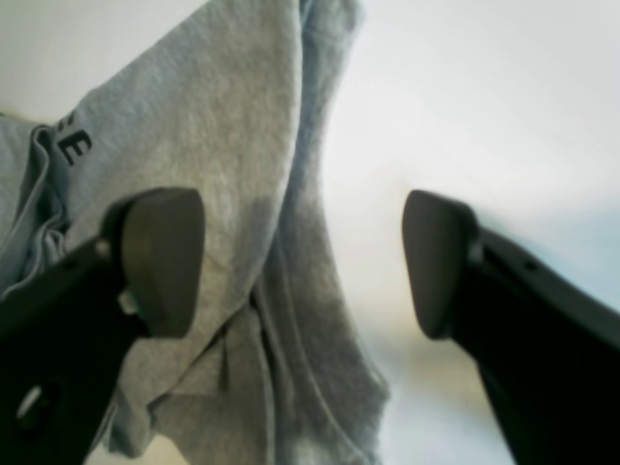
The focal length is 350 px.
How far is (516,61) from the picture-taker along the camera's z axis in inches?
4.47

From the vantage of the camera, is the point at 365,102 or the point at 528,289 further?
the point at 365,102

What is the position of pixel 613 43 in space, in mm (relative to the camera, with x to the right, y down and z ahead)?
(86, -54, 102)

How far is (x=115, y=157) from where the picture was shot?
179 millimetres

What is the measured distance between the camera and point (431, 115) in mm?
127

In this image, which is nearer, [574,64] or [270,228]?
[574,64]

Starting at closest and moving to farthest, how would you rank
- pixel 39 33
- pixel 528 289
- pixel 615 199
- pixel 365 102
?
pixel 528 289 → pixel 615 199 → pixel 365 102 → pixel 39 33

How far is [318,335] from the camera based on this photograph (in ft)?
0.45

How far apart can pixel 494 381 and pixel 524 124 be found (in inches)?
3.20

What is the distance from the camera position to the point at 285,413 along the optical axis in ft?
0.45

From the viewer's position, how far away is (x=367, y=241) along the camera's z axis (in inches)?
5.52

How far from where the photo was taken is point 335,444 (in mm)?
127

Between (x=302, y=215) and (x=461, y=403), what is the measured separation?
0.09 metres

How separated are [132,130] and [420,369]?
6.66 inches

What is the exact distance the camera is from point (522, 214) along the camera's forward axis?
4.46 inches

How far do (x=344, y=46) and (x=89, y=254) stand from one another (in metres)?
0.12

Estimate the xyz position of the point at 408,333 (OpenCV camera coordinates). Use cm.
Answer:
(3.6, 3.7, 13.1)

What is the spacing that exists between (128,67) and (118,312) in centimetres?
17.5

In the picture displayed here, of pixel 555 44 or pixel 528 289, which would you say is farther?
pixel 555 44

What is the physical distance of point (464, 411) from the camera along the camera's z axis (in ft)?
0.40

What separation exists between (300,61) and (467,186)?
8.3cm

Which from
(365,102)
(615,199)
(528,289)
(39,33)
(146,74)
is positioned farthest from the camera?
(39,33)

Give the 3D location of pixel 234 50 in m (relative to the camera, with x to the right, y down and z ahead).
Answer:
(-0.037, -0.088, 0.170)
